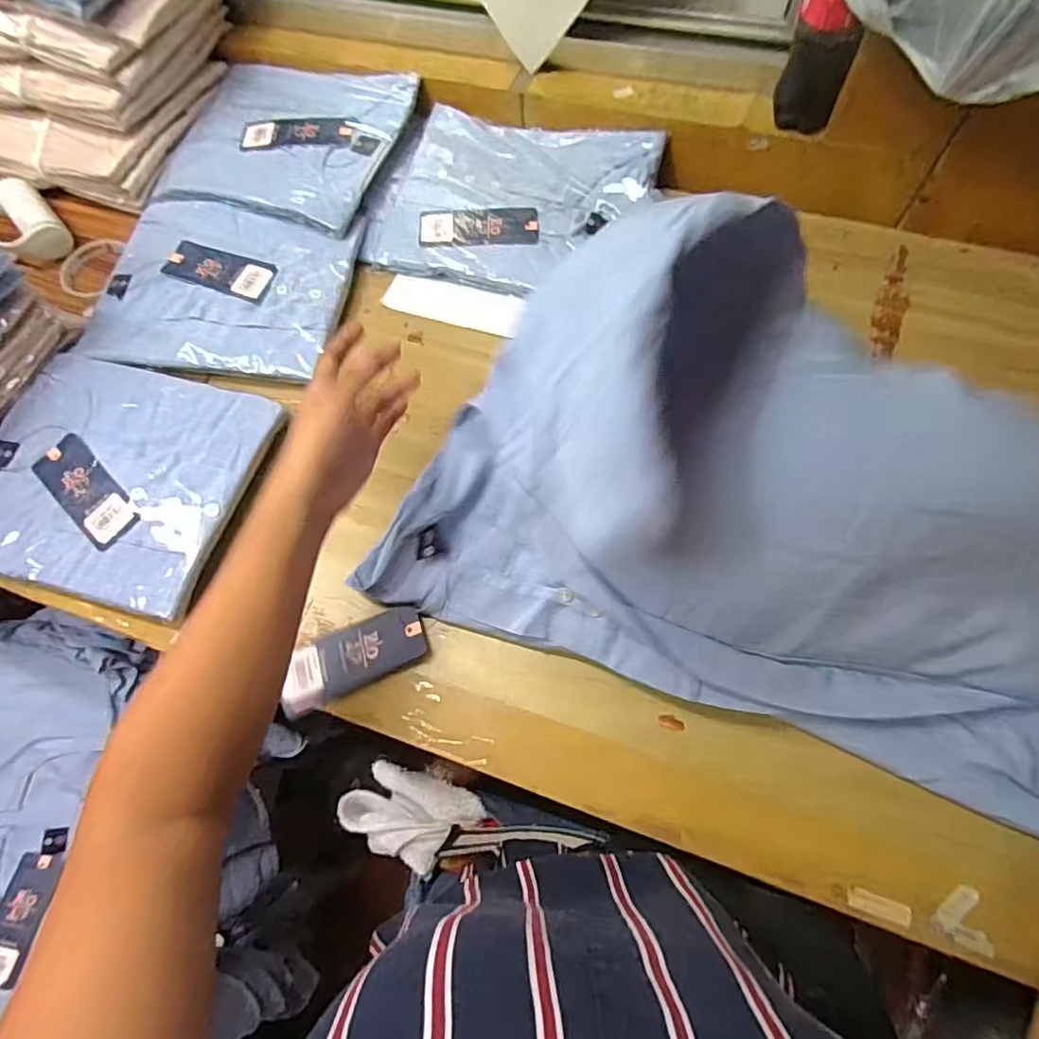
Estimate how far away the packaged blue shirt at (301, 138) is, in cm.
62.1
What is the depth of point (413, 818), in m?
0.477
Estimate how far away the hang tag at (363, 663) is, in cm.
44.8
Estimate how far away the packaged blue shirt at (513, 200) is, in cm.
59.8
